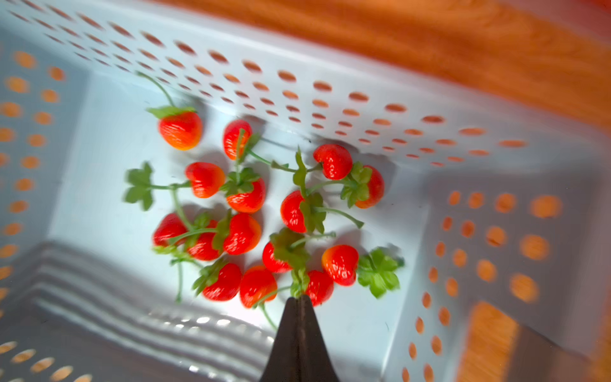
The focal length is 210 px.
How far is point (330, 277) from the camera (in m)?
0.144
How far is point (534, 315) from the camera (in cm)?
7.3
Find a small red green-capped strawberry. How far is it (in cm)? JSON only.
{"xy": [204, 174], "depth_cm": 14.6}
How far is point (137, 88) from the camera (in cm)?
16.5
